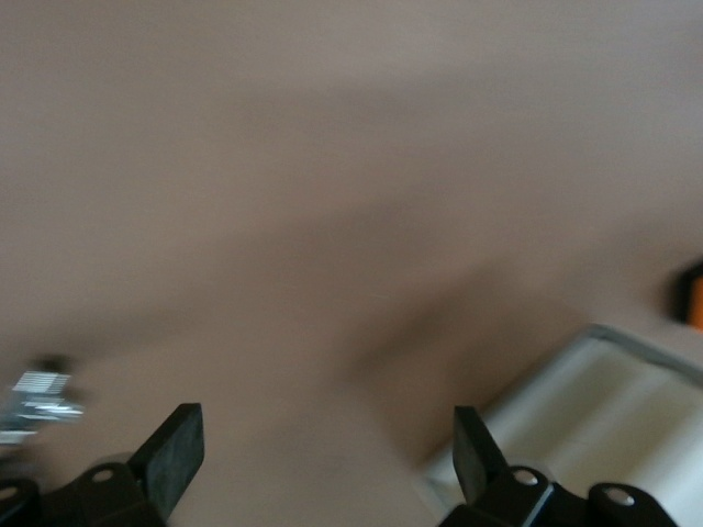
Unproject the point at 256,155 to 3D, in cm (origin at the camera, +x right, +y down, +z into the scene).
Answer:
(-6.9, -7.9, 29.8)

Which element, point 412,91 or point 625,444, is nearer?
point 412,91

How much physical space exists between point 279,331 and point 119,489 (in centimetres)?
25.2

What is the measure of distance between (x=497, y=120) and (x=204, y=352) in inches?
12.09

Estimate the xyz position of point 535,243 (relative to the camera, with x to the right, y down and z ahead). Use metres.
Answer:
(0.179, -0.025, 0.422)

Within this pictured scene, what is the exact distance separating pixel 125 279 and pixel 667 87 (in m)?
0.52

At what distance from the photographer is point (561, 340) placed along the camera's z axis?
0.49m

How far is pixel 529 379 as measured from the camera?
0.49m

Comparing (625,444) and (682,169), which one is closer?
(625,444)

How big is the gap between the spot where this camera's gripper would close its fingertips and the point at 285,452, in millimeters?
260

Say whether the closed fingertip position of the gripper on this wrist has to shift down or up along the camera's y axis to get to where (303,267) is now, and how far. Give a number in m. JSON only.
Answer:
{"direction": "up", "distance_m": 0.063}

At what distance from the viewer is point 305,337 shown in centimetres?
36.1

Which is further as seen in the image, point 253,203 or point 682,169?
point 682,169

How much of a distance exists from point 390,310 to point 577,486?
0.814 ft

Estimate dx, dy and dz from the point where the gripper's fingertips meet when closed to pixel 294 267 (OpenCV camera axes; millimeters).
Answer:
(-37, -63, 172)

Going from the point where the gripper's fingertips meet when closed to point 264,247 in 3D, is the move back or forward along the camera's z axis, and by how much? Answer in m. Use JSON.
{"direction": "forward", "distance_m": 0.158}

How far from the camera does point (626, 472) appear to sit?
390 millimetres

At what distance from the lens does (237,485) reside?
38.6 centimetres

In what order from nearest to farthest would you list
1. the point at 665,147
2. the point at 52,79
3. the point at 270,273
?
1. the point at 52,79
2. the point at 270,273
3. the point at 665,147

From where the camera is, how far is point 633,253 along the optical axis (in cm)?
48.2

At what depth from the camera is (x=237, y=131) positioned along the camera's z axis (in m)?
0.29

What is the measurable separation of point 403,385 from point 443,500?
13.7cm

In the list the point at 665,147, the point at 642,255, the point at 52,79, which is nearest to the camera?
the point at 52,79

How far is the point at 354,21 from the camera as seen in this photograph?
0.959ft

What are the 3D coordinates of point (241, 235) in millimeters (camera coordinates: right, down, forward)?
(-84, -24, 313)

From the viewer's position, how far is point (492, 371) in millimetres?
461

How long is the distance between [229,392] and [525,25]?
38.5 cm
